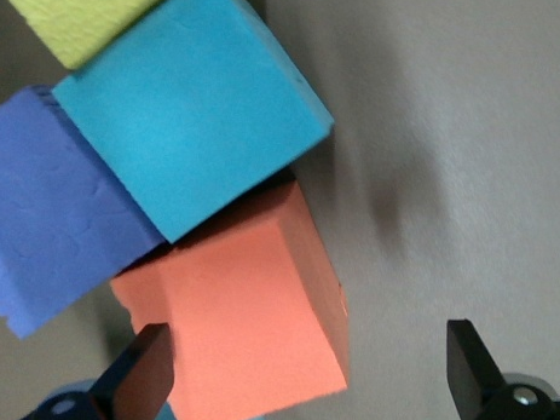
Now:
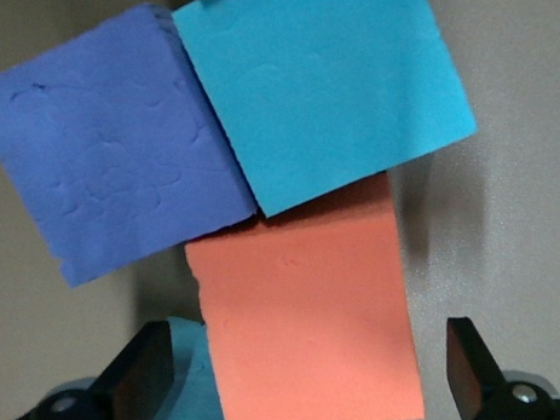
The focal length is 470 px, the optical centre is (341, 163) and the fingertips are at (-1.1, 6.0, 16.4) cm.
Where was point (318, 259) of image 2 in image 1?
[222, 269]
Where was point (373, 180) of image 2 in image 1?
[267, 192]
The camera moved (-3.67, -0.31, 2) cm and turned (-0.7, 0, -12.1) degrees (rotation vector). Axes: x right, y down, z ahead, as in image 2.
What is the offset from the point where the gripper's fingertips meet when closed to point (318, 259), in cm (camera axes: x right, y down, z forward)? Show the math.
In image 1: (222, 269)
Lens distortion: small
Without the rotation = (222, 269) rotated by (0.7, 0, 12.1) degrees = (203, 236)
Parallax in x = 203 - 318 = -115 px
Pixels from centre = 203 - 341 = -138 px
Depth = (focal length × move right - pixels from centre × move ahead) / parallax = (470 × (-3.67) - (-138) × 2) / (-115) = (-1724.9 - (-276)) / (-115) = -1448.9 / (-115) = 12.6 cm
Right of the camera = (x - centre x) × depth / focal length = (318 - 341) × 12.6 / 470 = -0.6 cm
Down from the camera = (y - centre y) × depth / focal length = (259 - 163) × 12.6 / 470 = 2.6 cm
Offset = (right, down, depth) - fingertips = (-0.6, 2.6, 12.6) - (-1.1, 6.0, 16.4) = (0.5, -3.4, -3.8) cm
Is that point where the fingertips would close? no
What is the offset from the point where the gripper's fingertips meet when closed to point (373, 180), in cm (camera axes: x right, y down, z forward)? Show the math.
In image 1: (267, 192)
Lens distortion: small
Without the rotation = (267, 192) rotated by (0.7, 0, 12.1) degrees = (263, 170)
Parallax in x = 263 - 373 = -110 px
Pixels from centre = 263 - 341 = -78 px
Depth = (focal length × move right - pixels from centre × move ahead) / parallax = (470 × (-3.67) - (-78) × 2) / (-110) = (-1724.9 - (-156)) / (-110) = -1568.9 / (-110) = 14.3 cm
Right of the camera = (x - centre x) × depth / focal length = (373 - 341) × 14.3 / 470 = 1.0 cm
Down from the camera = (y - centre y) × depth / focal length = (180 - 163) × 14.3 / 470 = 0.5 cm
Offset = (right, down, depth) - fingertips = (1.0, 0.5, 14.3) - (-1.1, 6.0, 16.4) = (2.1, -5.5, -2.1) cm
Is that point where the fingertips would close? no
